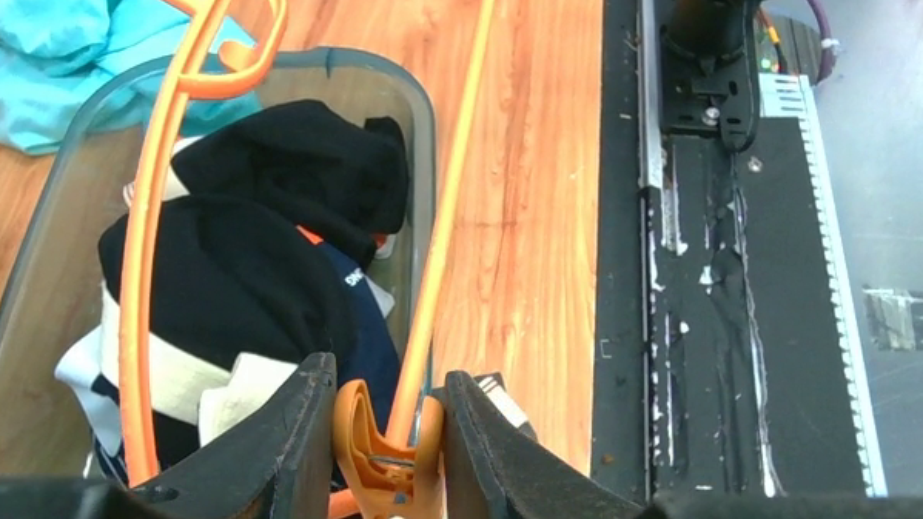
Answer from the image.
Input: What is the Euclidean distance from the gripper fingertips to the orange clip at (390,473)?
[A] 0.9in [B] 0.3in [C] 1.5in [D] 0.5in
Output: A
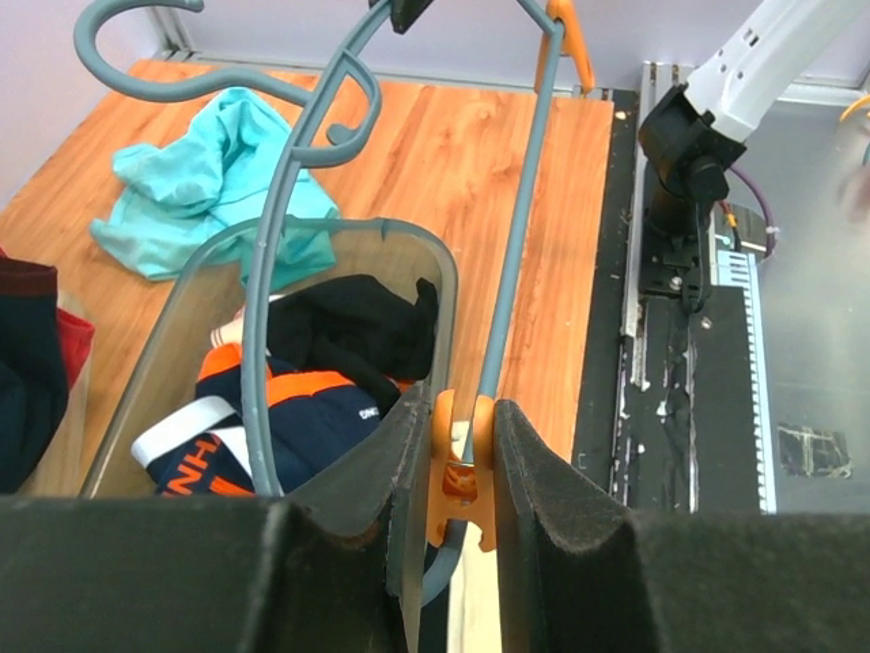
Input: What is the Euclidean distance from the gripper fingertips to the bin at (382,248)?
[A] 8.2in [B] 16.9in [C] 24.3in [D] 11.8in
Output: B
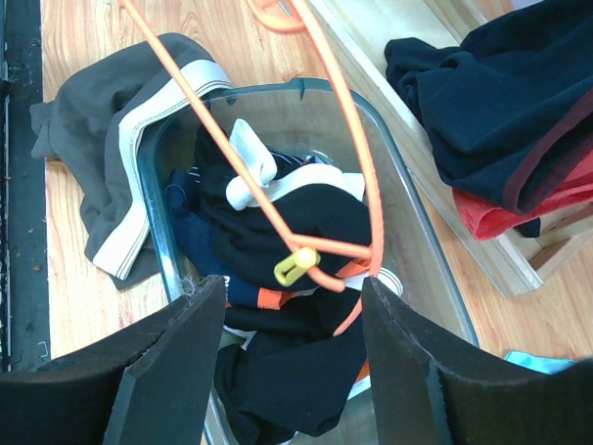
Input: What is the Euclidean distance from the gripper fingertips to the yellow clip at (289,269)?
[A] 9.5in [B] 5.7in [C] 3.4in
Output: B
